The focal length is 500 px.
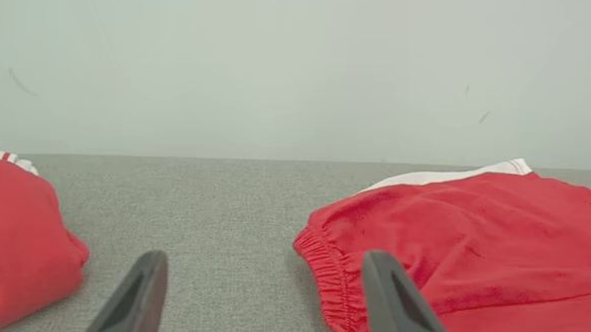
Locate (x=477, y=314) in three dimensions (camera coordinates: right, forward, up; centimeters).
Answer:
(9.1, 24.9, -7.5)

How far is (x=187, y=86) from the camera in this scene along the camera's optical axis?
1.870 ft

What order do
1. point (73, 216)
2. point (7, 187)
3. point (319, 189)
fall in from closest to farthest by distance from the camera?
point (7, 187), point (73, 216), point (319, 189)

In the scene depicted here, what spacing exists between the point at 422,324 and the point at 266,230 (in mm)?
242

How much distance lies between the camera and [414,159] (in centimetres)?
64.1

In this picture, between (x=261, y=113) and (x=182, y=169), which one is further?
(x=261, y=113)

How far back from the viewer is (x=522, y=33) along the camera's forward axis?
59.2 centimetres

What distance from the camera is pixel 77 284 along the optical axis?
243 mm

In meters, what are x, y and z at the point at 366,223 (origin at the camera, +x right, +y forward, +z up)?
(0.044, 0.308, -0.036)

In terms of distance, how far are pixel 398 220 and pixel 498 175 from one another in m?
0.155

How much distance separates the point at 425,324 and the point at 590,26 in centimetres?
62.9

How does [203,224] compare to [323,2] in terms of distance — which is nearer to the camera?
[203,224]

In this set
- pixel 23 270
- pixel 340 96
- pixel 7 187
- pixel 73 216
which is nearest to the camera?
pixel 23 270

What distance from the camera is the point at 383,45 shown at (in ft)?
1.897

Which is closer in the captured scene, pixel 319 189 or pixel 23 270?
pixel 23 270

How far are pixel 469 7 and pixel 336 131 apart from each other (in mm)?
196

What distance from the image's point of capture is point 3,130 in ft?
1.854

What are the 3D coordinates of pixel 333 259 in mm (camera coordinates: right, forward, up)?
(20, 258, -49)

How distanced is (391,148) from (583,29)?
0.815 ft

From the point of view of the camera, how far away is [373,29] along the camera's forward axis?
22.41 inches

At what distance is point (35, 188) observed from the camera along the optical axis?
0.856ft

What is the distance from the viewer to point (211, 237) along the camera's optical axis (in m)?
0.311

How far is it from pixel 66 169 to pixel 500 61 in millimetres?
487
